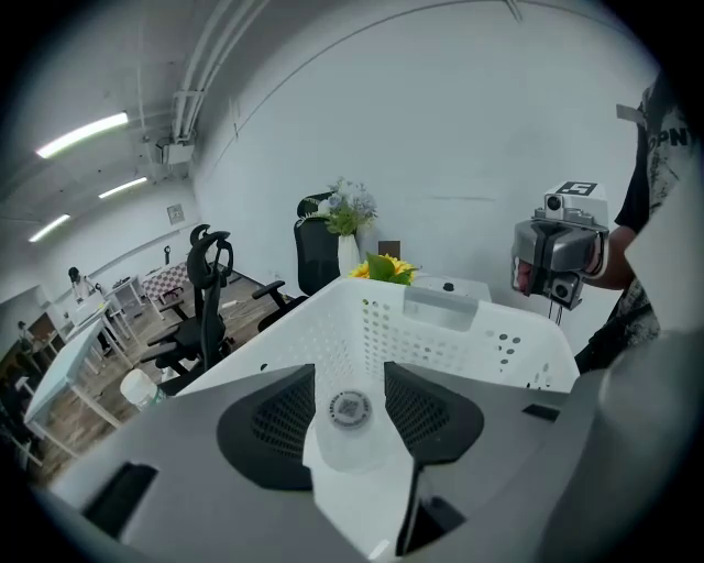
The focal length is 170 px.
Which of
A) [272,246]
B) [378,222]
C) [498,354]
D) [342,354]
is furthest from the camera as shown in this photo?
[272,246]

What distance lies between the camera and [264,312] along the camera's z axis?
1.955m

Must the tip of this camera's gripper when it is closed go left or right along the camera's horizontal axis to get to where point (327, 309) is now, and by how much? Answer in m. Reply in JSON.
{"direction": "left", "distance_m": 0.039}

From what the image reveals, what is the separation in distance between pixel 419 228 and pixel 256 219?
1856 millimetres

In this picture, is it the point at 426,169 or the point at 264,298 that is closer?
the point at 426,169

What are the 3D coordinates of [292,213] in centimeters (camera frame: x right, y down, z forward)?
(-52.4, -60.7, 135.3)

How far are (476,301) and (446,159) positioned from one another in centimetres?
77.7

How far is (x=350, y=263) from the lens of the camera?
540 mm

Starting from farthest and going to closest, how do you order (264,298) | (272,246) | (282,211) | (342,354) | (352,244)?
(264,298)
(272,246)
(282,211)
(352,244)
(342,354)

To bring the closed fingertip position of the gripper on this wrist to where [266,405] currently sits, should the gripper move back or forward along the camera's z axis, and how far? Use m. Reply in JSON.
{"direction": "back", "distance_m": 0.054}

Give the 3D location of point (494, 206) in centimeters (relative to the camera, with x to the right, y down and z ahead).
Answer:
(62.0, -33.4, 55.3)

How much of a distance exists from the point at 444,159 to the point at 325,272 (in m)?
0.930

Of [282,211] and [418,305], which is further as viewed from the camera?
[282,211]

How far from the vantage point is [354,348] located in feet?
0.873

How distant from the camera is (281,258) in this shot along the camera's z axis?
1811 mm

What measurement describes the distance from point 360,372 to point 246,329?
1903 mm

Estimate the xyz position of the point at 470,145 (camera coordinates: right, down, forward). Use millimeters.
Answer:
(503, -584, 495)

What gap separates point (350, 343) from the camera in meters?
0.256

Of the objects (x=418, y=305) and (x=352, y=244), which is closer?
(x=418, y=305)

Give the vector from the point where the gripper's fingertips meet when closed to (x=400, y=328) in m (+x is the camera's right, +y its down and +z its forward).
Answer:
(0.056, 0.006, 0.096)

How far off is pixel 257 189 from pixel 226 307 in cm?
177.8

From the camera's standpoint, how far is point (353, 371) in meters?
0.281

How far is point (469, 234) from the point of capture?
674 millimetres

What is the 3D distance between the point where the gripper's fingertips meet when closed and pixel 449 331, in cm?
12.0

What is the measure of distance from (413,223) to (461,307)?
0.774 m

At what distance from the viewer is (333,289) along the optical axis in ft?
0.704

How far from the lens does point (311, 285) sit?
1196 millimetres
